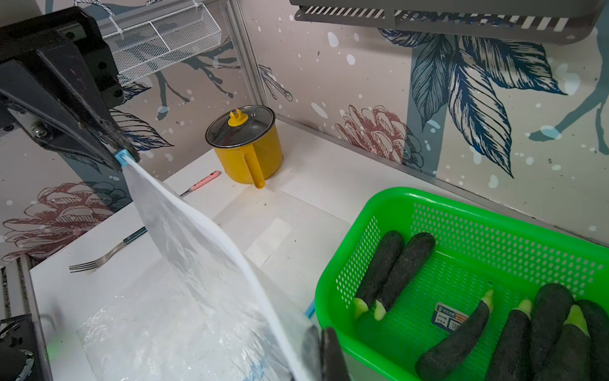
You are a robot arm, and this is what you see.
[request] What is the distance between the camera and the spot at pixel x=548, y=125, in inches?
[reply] I'd say 16.4 inches.
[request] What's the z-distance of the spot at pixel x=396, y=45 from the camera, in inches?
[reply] It's 20.9 inches away.
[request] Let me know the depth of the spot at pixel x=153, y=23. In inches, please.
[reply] The camera is 26.2 inches from the spot at pixel x=153, y=23.
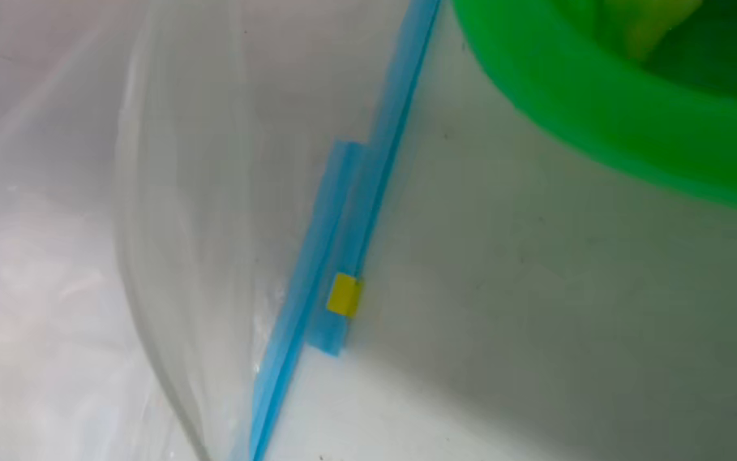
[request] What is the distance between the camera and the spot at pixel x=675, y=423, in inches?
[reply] I'd say 7.4 inches.
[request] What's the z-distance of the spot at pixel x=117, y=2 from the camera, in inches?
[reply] It's 11.0 inches away.
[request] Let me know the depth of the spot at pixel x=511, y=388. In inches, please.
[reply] The camera is 7.8 inches from the spot at pixel x=511, y=388.
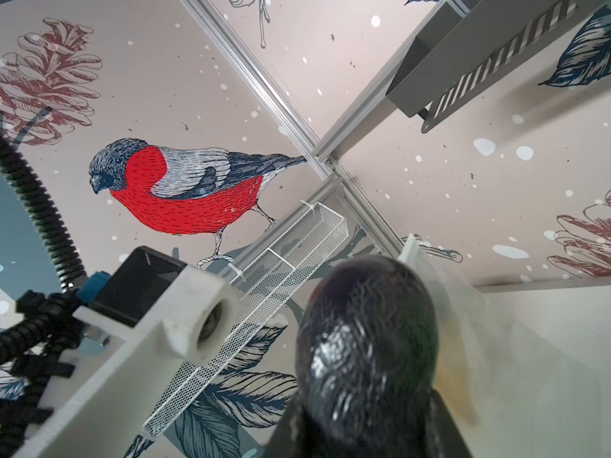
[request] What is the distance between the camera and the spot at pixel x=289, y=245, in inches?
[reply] I'd say 27.6 inches.
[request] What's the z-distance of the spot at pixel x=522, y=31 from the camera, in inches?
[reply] It's 9.1 inches away.
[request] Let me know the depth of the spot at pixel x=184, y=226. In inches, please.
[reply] The camera is 27.5 inches from the spot at pixel x=184, y=226.
